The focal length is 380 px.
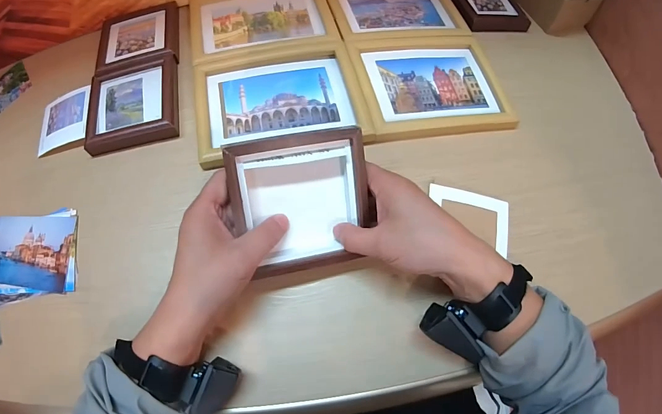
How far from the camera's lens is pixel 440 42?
482mm

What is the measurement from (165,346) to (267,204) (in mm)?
153

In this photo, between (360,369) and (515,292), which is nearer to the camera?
(515,292)

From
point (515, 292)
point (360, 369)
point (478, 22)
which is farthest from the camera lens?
point (478, 22)

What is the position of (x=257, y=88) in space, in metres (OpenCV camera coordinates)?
(-0.085, -0.145, 0.442)

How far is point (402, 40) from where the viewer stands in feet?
1.56

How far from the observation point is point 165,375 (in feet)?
0.90

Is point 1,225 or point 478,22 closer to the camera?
point 1,225

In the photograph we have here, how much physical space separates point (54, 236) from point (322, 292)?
321mm

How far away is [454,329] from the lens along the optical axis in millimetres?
312

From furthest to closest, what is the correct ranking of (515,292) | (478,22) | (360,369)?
(478,22)
(360,369)
(515,292)

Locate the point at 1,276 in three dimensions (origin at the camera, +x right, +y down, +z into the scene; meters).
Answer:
(-0.410, 0.085, 0.341)

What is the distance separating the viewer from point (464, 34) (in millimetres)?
489

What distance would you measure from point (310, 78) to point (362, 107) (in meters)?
0.08

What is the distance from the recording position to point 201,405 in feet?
0.95

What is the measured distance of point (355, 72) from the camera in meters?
0.45

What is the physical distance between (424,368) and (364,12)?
46.5 cm

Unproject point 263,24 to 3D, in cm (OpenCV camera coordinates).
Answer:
(-8.3, -25.7, 48.3)

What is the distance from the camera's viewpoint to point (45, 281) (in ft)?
1.13

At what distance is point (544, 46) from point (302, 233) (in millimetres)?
519

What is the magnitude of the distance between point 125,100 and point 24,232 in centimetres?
21.8

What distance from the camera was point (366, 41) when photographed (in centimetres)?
46.8
